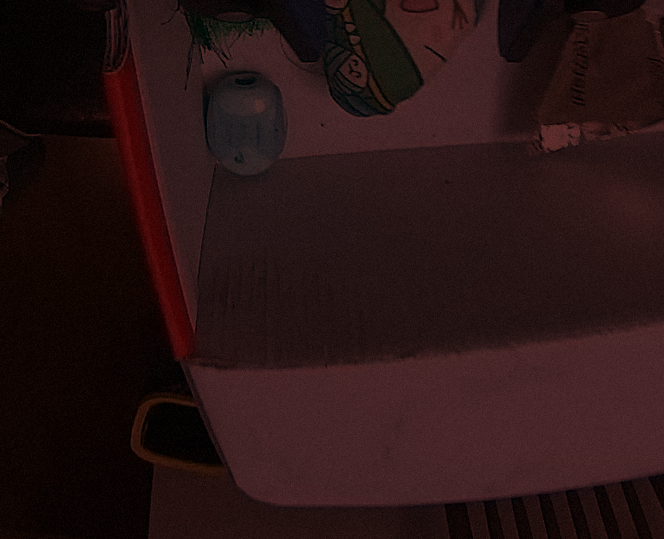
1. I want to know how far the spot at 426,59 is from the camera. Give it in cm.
19.5 cm.
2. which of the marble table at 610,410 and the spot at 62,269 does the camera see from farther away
The spot at 62,269.
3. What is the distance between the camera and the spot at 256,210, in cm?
23.4 cm.
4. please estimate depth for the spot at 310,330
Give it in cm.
19.2 cm.
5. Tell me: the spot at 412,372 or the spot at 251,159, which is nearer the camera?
The spot at 251,159.
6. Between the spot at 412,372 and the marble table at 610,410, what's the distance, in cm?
15.7 cm.
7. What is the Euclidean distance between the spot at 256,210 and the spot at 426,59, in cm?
8.3 cm.
